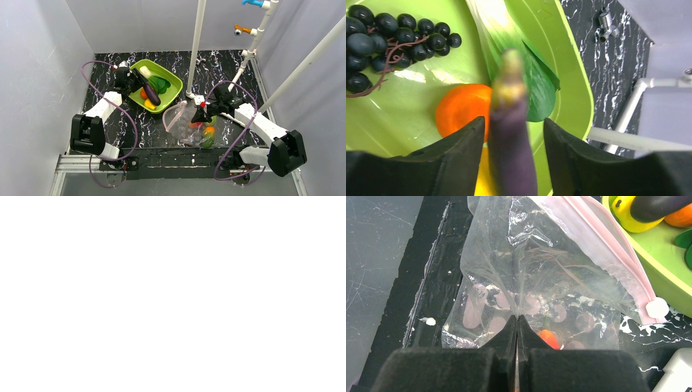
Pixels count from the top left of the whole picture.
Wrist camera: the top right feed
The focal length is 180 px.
<question>Determine if the end effector, advanced 5.2 cm along its pointing direction, would still be short of the tray at [407, 122].</question>
<answer>No</answer>
<question>how much do we shift the wrist sideways to center the fingers on the tray at [407, 122]
A rough figure will do.</question>
<answer>13 cm to the left</answer>
<question>How far away from the viewer does the lemon at [482, 179] sit? A rough figure will do.</question>
<answer>21 cm</answer>
<question>which way to nudge the arm for the lemon at [482, 179], left or right</question>
<answer>Left</answer>
